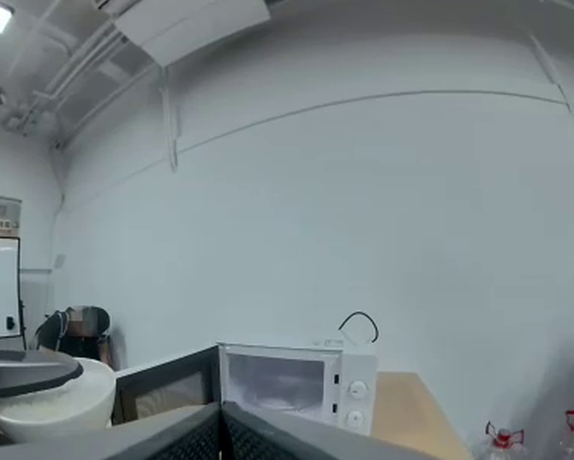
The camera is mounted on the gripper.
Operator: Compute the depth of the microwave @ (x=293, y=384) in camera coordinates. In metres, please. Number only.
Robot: 0.52
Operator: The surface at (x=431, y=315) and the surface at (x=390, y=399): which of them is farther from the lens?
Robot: surface at (x=431, y=315)
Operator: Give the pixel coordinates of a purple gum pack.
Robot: No purple gum pack in this image
